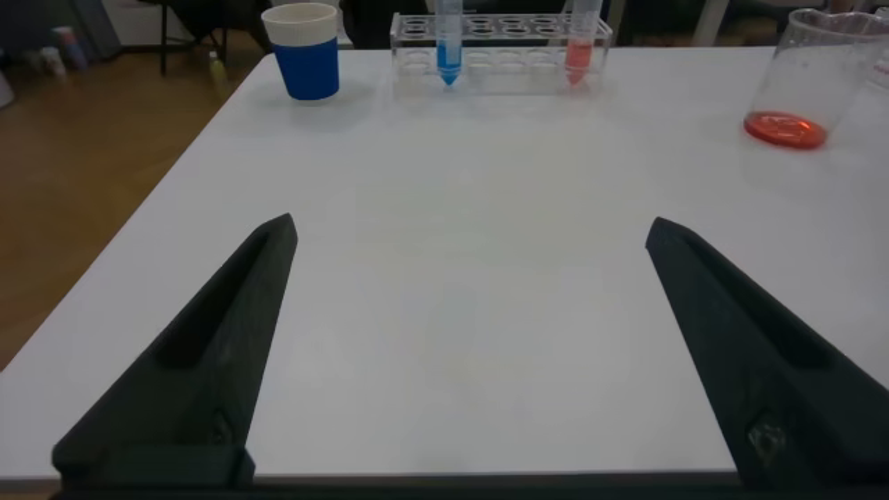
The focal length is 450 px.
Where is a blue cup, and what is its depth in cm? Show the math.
Location: (303, 60)
Edges: (275, 52), (336, 51)
Size in pixels = √((336 − 275)² + (52 − 51)²) = 61 px
Physical size ≈ 6.2 cm
Depth = focal length × physical size ÷ size in pixels = 450 × 6.2 ÷ 61 = 45.7 cm
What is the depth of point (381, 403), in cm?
24.0
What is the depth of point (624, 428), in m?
0.228
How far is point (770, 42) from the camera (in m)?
2.721
